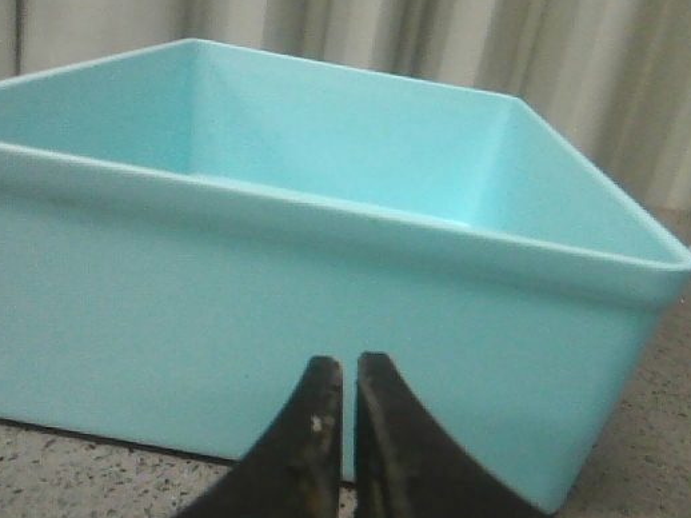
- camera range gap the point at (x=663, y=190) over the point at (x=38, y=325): 46 cm.
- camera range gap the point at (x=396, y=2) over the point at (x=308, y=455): 52 cm.
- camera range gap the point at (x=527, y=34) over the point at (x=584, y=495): 38 cm.
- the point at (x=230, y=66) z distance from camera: 47 cm.
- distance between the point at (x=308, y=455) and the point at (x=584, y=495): 21 cm.
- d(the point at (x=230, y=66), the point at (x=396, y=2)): 21 cm.
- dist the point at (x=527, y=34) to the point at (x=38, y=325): 56 cm.
